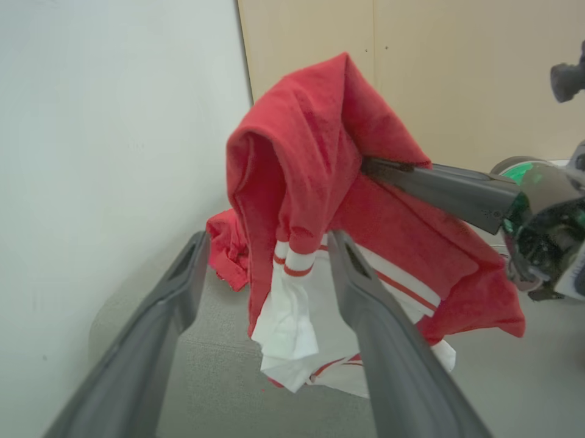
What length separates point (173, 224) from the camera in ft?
2.765

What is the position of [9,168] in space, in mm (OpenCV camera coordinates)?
(-448, -83, 422)

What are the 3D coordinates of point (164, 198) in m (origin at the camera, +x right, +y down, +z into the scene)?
(-0.357, -0.057, 0.806)

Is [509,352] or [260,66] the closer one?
[509,352]

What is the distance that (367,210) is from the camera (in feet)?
0.684

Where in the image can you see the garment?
(313, 151)

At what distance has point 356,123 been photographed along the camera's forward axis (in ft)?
0.568

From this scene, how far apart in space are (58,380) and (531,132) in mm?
1739

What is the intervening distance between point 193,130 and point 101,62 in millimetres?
373

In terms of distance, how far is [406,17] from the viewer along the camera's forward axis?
116.8cm

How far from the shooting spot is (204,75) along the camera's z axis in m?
1.035

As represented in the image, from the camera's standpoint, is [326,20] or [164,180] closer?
[164,180]

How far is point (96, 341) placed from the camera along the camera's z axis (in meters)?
0.433

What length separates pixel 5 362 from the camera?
39.6 cm

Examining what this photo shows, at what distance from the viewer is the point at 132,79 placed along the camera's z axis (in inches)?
27.26

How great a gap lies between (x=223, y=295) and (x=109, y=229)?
1.149 feet

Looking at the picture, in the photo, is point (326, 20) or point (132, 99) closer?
point (132, 99)

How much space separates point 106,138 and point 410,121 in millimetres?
1168
